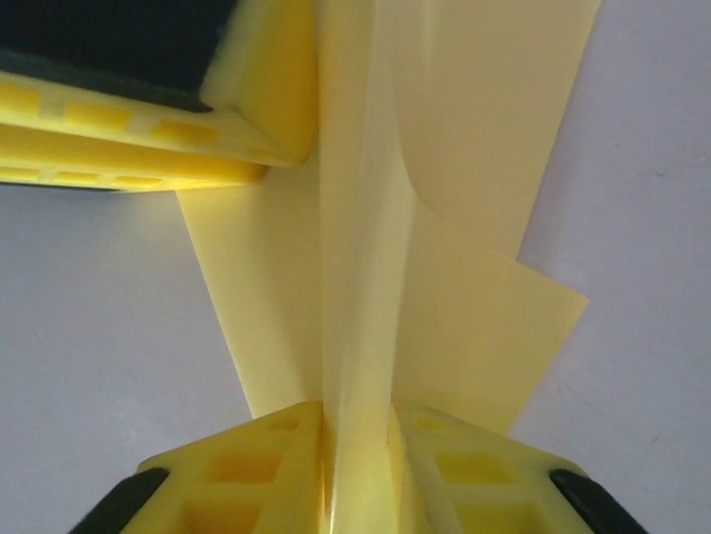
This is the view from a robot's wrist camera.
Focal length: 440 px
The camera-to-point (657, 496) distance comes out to 8.8 cm.
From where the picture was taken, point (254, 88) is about 6.1 cm away.
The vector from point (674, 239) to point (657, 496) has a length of 5.5 cm.
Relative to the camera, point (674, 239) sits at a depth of 9.7 cm.
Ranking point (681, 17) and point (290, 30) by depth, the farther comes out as point (681, 17).
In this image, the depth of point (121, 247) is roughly 11.3 cm.
